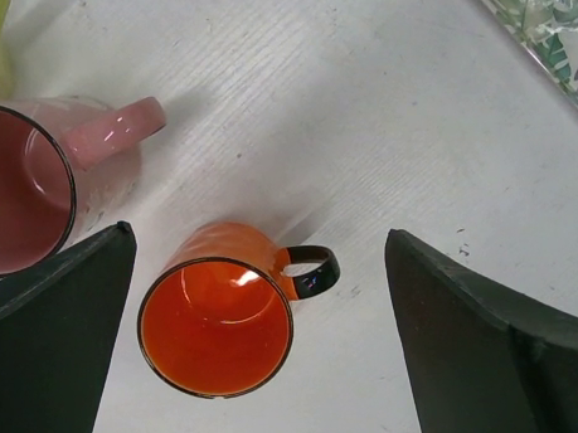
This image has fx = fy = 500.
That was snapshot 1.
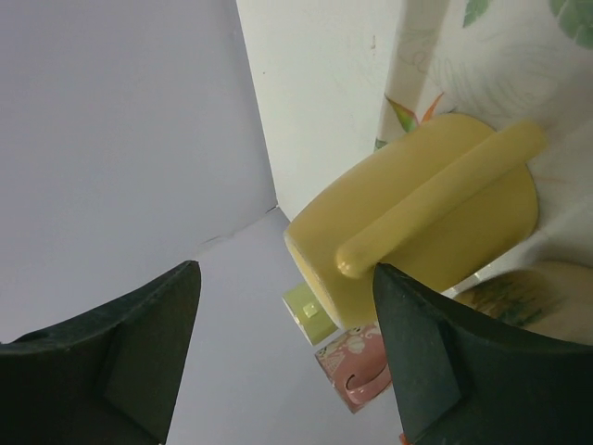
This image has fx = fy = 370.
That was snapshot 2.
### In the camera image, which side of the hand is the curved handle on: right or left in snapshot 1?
Left

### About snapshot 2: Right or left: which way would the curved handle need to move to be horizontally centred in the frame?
Left

